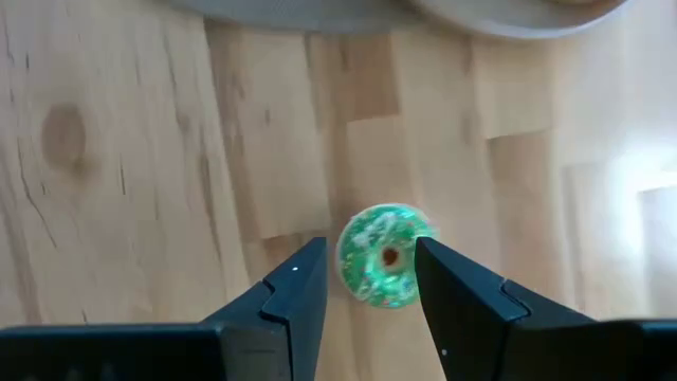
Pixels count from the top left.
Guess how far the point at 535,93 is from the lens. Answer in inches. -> 7.4 in
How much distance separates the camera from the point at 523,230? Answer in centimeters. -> 18.9 cm
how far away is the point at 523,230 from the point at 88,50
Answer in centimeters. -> 23.2 cm
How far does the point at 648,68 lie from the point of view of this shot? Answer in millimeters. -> 199 mm
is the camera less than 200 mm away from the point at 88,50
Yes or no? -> yes
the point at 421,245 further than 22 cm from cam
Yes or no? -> no
